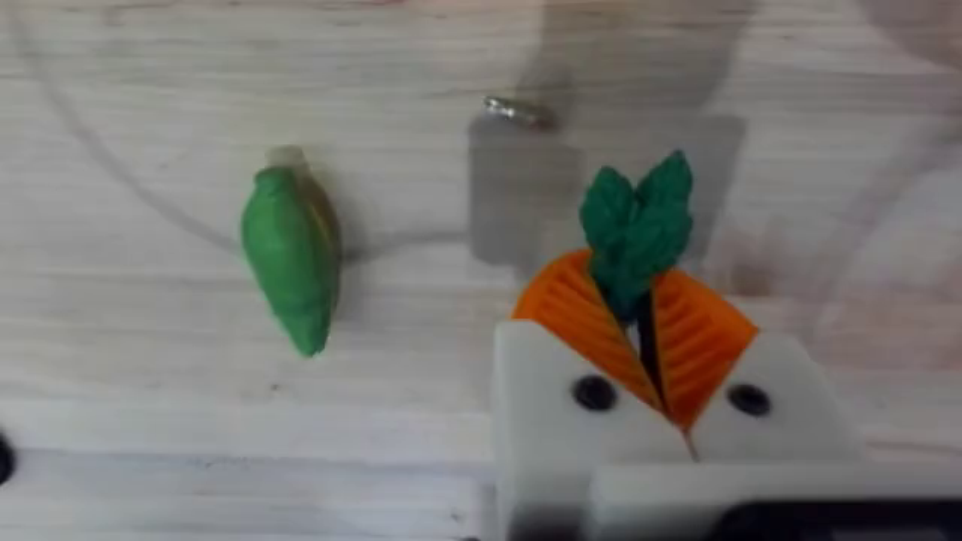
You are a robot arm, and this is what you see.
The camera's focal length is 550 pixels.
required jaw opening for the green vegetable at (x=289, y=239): 3.4 centimetres.
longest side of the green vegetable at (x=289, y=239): 6.8 centimetres.
